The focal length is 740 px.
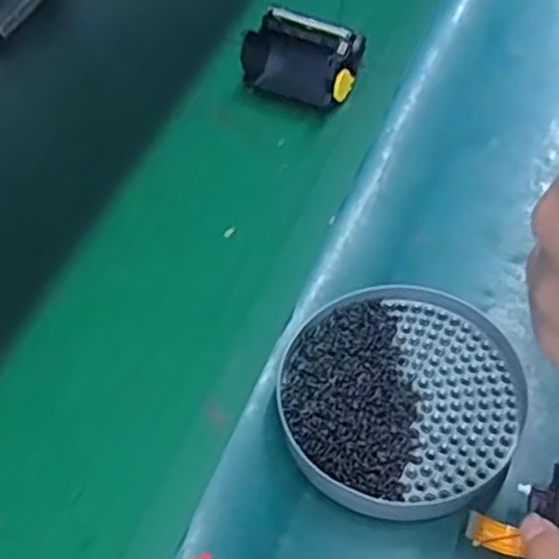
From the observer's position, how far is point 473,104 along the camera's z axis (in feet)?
1.59

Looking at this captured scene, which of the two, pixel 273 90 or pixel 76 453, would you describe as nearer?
pixel 76 453

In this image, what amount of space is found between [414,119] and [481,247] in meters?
0.11

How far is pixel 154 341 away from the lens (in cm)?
40.3

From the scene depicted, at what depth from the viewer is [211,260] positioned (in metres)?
0.44

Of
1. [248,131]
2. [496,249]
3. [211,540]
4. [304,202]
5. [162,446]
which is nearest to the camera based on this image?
[211,540]

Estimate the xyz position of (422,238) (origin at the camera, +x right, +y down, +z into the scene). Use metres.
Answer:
(0.080, -0.023, 0.417)

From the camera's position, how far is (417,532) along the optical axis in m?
0.31

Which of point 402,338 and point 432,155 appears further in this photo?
point 432,155

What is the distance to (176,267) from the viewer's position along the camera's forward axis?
436 mm

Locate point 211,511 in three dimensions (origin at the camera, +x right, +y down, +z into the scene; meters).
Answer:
(-0.030, 0.104, 0.325)

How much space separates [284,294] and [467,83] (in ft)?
0.66

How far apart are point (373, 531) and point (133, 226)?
9.57 inches

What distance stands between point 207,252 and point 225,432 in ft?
0.40

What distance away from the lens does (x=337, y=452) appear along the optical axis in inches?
12.67

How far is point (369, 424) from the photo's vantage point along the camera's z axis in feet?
1.08

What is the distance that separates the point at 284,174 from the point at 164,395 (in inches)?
6.51

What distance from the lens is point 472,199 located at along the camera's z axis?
1.425ft

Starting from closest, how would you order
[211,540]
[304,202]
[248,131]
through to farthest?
[211,540]
[304,202]
[248,131]

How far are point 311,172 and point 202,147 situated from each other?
0.262 ft

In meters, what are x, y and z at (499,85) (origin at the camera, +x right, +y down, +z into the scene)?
(0.143, -0.124, 0.490)

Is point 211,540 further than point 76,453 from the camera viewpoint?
No

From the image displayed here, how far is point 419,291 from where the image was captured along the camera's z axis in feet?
1.22
